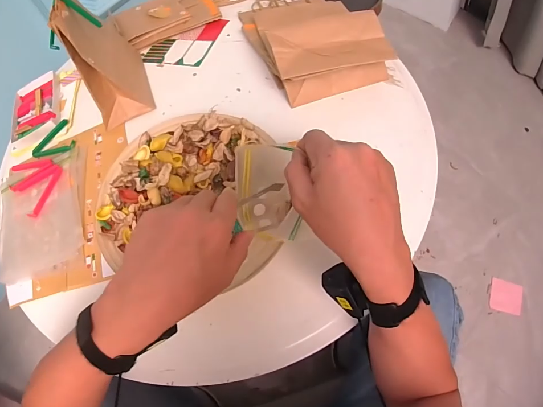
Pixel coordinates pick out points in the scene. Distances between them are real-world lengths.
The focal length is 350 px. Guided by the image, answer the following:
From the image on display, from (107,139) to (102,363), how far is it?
1.541 feet

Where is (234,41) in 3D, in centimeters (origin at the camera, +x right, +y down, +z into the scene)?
(-6.3, -34.8, 69.1)

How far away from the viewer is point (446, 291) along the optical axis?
470 millimetres

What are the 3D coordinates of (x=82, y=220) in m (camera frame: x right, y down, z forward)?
(-0.313, 0.025, 0.525)

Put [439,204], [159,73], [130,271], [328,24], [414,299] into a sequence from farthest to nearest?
[439,204], [159,73], [328,24], [414,299], [130,271]

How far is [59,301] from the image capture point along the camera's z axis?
46.6 cm

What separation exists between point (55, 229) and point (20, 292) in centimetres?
13.7

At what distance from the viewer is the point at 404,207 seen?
0.508 metres

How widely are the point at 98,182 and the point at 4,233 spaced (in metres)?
0.222

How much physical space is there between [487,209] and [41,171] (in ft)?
4.597

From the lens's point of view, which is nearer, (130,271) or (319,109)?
(130,271)

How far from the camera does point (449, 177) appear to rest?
120.6 centimetres

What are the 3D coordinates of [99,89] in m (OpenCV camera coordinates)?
(-0.294, -0.212, 0.548)

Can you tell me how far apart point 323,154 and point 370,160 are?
0.132ft

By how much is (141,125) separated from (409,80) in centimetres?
51.9

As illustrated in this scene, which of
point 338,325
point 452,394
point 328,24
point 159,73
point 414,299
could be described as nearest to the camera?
point 414,299

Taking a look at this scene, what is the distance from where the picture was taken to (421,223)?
1.624 ft

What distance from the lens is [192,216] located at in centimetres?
29.0

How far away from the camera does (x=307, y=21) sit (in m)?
0.568

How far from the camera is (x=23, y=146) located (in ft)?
1.991

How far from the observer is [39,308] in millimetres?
468

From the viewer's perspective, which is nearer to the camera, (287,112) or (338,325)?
(338,325)

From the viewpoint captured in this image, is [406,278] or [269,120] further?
[269,120]
